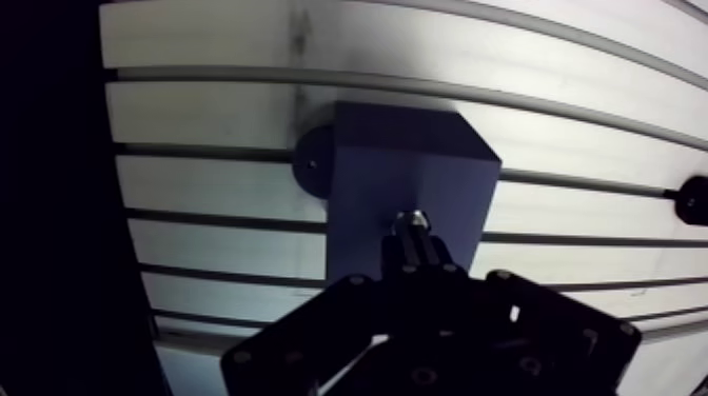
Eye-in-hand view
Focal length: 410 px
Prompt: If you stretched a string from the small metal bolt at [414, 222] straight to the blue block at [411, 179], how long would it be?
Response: 1.9 cm

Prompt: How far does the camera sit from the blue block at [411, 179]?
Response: 17.4 cm

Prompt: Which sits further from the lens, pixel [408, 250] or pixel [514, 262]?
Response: pixel [514, 262]

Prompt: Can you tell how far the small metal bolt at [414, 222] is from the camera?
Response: 17.6 cm

